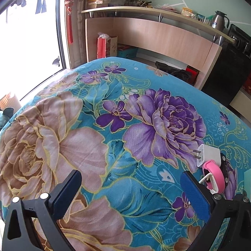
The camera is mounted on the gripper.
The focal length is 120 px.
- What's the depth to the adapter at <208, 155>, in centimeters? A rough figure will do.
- Estimated at 17 centimeters.
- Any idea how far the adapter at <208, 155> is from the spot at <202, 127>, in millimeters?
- Straight line: 89 millimeters.
